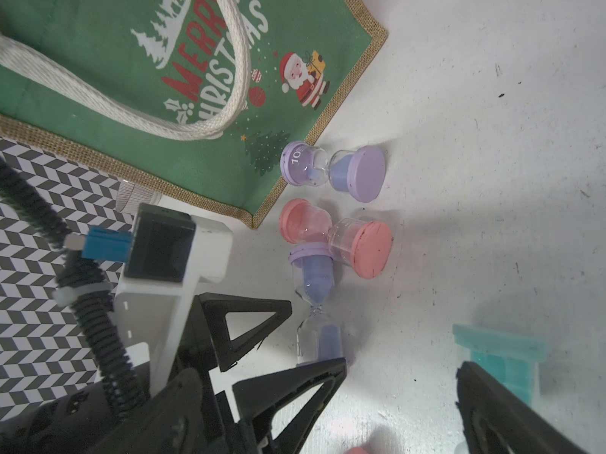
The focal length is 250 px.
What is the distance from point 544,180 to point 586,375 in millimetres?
106

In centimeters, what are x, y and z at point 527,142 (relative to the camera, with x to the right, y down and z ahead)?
(15.4, -5.4, 17.2)

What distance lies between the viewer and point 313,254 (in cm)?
22.3

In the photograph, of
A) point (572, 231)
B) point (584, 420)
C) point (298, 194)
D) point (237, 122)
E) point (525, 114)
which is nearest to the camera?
point (584, 420)

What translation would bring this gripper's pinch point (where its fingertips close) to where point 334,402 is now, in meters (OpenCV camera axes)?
(0.018, 0.078, 0.107)

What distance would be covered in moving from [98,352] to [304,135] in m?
0.278

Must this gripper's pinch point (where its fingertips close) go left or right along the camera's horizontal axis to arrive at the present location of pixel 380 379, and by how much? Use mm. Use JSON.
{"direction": "right", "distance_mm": 51}

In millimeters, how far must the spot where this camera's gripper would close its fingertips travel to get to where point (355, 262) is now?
104

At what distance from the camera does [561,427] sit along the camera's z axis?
12.4 centimetres

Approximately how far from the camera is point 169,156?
24.4 centimetres

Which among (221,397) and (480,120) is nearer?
(221,397)

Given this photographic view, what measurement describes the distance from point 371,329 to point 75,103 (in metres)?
0.271

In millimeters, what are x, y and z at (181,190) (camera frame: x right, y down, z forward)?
(-128, -35, 273)

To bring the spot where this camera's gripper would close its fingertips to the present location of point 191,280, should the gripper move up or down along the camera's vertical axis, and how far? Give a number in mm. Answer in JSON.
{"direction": "up", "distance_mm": 32}

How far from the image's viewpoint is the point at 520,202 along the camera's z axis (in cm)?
16.5

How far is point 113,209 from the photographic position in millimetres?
689

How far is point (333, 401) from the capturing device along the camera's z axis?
0.659 ft

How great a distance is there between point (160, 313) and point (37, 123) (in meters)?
0.183

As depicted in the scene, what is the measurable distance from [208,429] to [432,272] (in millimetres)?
168

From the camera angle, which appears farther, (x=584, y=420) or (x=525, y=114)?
(x=525, y=114)

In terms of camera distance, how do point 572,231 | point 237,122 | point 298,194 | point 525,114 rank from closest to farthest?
point 572,231 → point 525,114 → point 237,122 → point 298,194

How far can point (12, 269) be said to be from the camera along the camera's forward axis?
1.787 feet

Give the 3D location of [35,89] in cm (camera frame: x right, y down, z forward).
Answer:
(-17.7, -8.4, 17.5)

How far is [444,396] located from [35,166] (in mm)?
839

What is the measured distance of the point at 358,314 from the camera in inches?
8.27

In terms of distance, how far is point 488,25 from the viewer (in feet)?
0.704

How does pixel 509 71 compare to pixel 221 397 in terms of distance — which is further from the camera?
pixel 509 71
